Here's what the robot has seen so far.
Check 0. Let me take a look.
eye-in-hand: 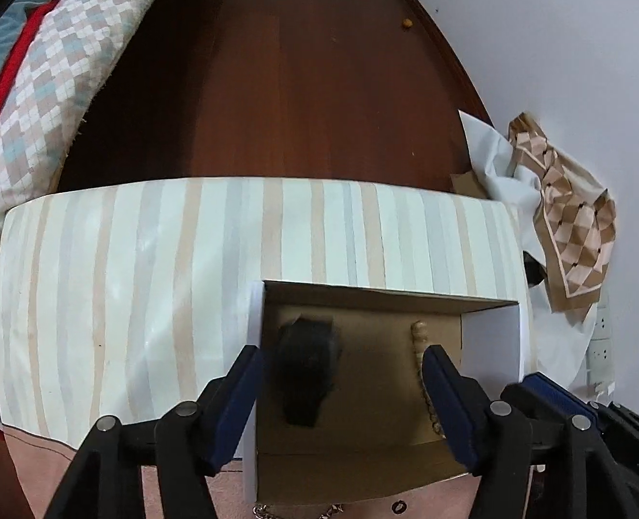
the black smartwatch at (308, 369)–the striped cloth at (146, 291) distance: 13.2 cm.
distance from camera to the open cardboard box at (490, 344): 19.3 cm.
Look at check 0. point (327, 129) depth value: 80.0 cm.
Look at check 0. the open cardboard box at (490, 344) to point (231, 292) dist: 19.7 cm.
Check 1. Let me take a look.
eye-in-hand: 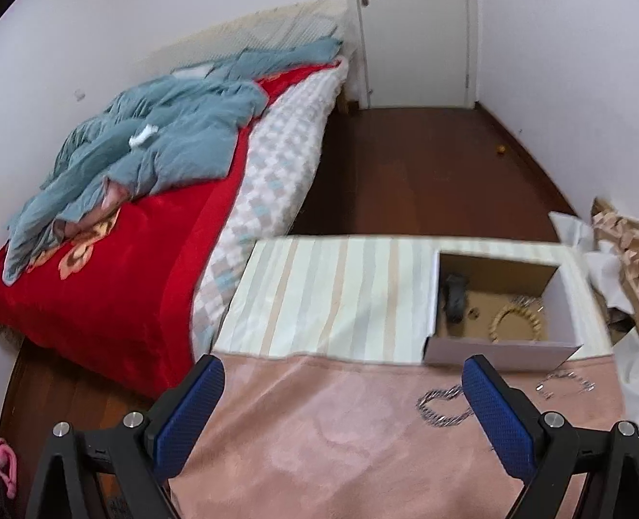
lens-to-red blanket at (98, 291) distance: 42.1 cm.
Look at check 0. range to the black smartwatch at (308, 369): 15.2 cm.
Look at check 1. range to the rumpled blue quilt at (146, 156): 61.4 cm.
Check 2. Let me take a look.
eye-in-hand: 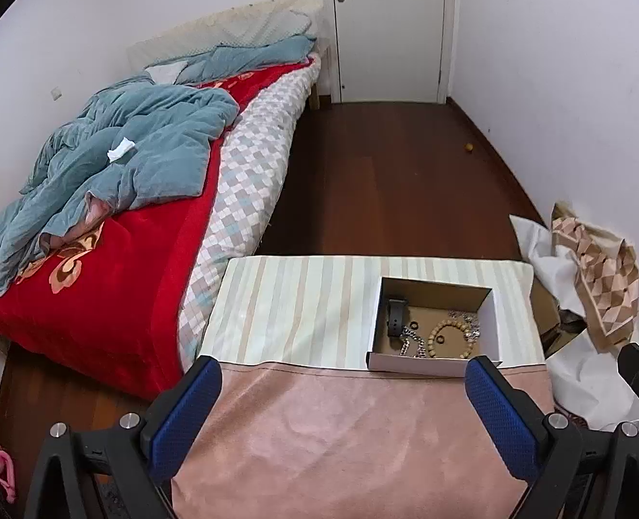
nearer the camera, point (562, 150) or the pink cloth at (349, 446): The pink cloth at (349, 446).
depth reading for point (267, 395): 38.6 cm.
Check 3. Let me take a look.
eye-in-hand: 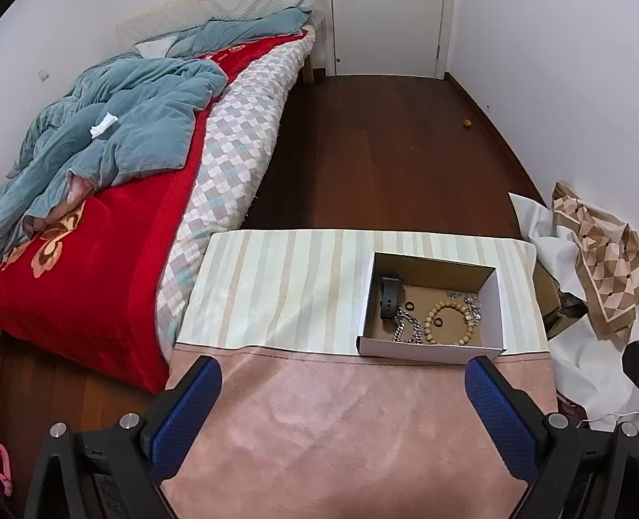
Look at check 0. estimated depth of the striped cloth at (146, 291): 19.0 cm.
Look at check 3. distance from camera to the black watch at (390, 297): 36.3 cm.
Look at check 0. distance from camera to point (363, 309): 21.9 cm.
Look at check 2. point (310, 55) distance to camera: 153.6 cm.
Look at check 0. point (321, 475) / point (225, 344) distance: 11.0 cm.
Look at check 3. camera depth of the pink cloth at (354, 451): 30.2 cm.
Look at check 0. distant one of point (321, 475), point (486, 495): Point (321, 475).
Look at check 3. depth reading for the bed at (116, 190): 57.4 cm.
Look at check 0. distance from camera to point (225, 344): 19.4 cm.
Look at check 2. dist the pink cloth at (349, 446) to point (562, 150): 123.4 cm.
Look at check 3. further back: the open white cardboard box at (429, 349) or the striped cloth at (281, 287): The striped cloth.
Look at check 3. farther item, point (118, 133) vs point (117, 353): Point (118, 133).
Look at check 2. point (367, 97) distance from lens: 209.0 cm.
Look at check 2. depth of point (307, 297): 49.4 cm.
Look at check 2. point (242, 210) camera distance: 64.4 cm.
